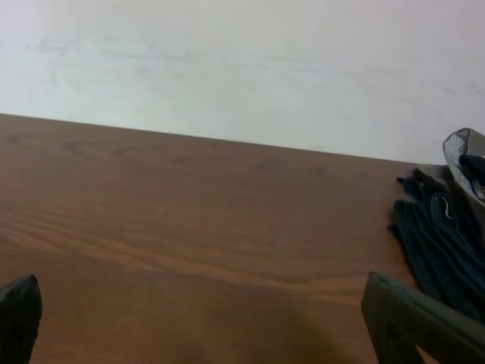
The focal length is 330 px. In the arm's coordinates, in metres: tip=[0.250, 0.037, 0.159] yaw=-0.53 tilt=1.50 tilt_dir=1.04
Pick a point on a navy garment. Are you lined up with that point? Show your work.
Navy garment: pixel (434, 228)
Spot straight below the gripper: below the image
Error right in the image ≈ 0.254 m
Error up in the image ≈ 0.215 m
Image right, in the arm's axes = (cos(yaw), sin(yaw)) = (cos(-0.53), sin(-0.53)) = (0.863, -0.506)
Image up, in the arm's axes = (-sin(yaw), cos(yaw)) = (0.506, 0.863)
Move = error right × image right + error up × image up = 0.254 × (0.863, -0.506) + 0.215 × (0.506, 0.863) = (0.328, 0.057) m
Goal = tip + move = (0.250, 0.037) + (0.328, 0.057) = (0.578, 0.094) m
Distance to move = √(0.328² + 0.057²) = 0.333 m
Lined up (within 0.02 m)? 0.333 ≥ 0.02, so no
